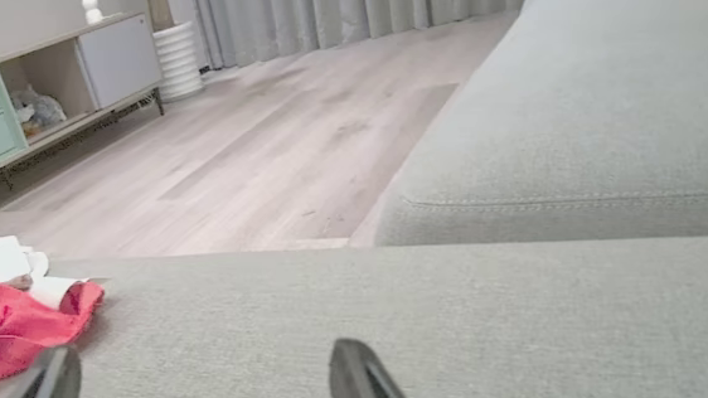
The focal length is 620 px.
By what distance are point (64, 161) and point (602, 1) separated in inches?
86.12

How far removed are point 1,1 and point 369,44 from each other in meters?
1.835

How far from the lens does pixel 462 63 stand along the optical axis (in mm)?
2634

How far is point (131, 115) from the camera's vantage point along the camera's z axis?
321.2cm

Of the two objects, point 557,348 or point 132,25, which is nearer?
point 557,348

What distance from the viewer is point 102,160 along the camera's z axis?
244.6 cm

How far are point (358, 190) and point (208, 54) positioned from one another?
9.028 feet

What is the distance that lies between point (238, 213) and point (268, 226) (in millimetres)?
152

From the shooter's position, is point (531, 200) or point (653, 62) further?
point (653, 62)

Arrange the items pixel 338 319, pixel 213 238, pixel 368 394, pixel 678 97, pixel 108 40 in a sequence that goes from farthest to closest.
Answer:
1. pixel 108 40
2. pixel 213 238
3. pixel 678 97
4. pixel 338 319
5. pixel 368 394

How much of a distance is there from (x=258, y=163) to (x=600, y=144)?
1460 mm

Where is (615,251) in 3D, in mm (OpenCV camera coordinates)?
(135, 30, 372)

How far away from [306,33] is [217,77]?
56.0cm

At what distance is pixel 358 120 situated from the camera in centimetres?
218.5

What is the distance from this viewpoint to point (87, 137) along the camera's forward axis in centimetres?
297.2

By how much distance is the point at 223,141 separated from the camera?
228.9 cm

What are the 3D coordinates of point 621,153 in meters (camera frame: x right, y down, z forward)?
(0.204, -0.032, 0.564)

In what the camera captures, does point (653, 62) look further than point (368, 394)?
Yes

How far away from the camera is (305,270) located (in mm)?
402

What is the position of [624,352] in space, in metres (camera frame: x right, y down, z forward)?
(0.105, 0.062, 0.272)

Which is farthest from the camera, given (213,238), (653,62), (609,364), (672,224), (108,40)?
(108,40)

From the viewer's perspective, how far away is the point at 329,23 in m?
3.749

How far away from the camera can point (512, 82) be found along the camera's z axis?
31.45 inches
